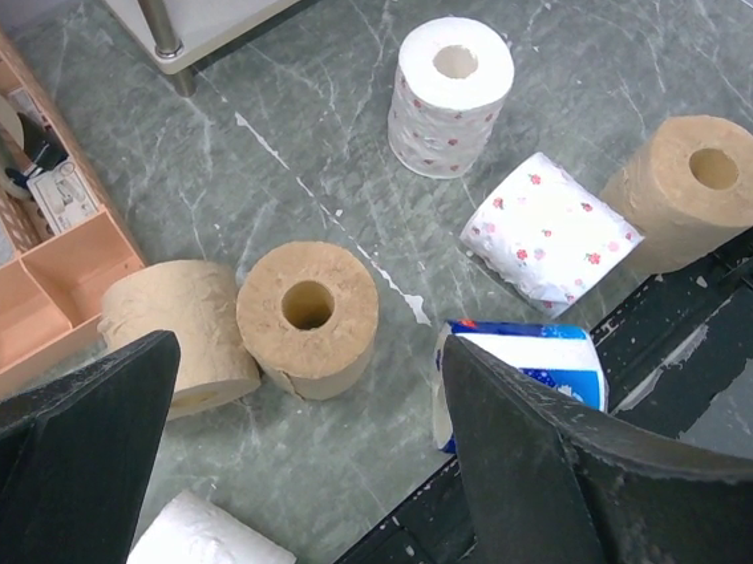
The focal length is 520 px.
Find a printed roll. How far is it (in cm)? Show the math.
Position in the image: (456, 65)
Opposite edges: (437, 177), (464, 18)
Size in pixels = sqrt((464 - 437)^2 + (177 - 18)^2) = 161 px
True size: about 15.3 cm
Depth = focal length * true size / size in pixels = 520 * 15.3 / 161 = 49.4 cm
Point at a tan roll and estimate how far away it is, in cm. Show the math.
Position in the image: (308, 297)
Opposite edges: (238, 320), (376, 320)
Size in pixels = 376 - 238 = 138 px
True size: about 10.6 cm
Depth = focal length * true size / size in pixels = 520 * 10.6 / 138 = 39.9 cm
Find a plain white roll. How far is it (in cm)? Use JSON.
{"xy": [195, 550], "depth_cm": 35.6}
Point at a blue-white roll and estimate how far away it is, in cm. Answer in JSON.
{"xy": [557, 354], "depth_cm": 39.0}
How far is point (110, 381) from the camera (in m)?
0.104
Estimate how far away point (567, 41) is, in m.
0.631
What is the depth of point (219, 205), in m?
0.556
